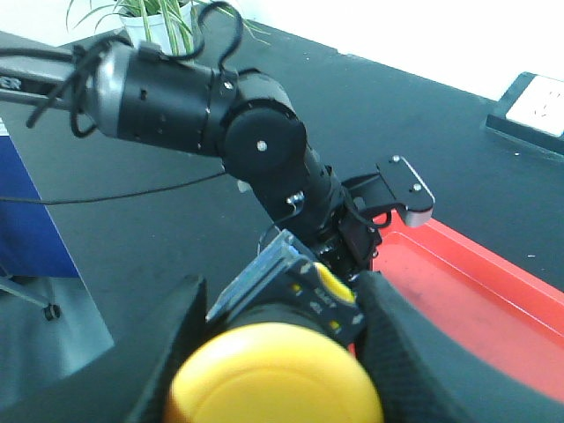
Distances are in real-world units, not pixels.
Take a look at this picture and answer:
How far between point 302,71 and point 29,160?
584 mm

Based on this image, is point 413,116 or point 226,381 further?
point 413,116

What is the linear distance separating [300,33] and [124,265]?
832 mm

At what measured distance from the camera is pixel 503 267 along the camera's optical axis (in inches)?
18.38

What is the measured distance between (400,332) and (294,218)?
23.2 centimetres

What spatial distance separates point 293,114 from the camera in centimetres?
27.5

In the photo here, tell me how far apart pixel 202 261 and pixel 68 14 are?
107.0cm

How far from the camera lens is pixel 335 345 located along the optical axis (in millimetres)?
89

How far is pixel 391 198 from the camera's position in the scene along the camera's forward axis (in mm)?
340

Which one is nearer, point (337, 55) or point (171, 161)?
point (171, 161)

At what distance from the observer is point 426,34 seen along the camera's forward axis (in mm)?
854

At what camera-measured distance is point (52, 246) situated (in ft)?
4.821

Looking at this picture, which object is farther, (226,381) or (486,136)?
(486,136)

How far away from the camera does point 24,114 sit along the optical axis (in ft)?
3.230

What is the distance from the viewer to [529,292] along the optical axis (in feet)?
1.473

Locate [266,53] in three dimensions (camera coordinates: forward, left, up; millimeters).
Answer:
(1105, 39, 368)

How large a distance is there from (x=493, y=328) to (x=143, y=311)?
38.1 centimetres

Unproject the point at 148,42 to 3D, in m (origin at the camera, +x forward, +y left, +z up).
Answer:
(0.264, 0.080, 0.094)

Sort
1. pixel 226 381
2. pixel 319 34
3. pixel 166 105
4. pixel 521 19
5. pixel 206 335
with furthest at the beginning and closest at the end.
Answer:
pixel 319 34 → pixel 521 19 → pixel 166 105 → pixel 206 335 → pixel 226 381

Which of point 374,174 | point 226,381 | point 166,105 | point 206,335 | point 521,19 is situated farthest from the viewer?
point 521,19

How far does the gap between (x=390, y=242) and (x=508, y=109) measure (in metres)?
0.340

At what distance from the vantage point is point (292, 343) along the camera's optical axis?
84mm

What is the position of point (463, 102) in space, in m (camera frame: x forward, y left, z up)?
(0.809, -0.330, 0.178)
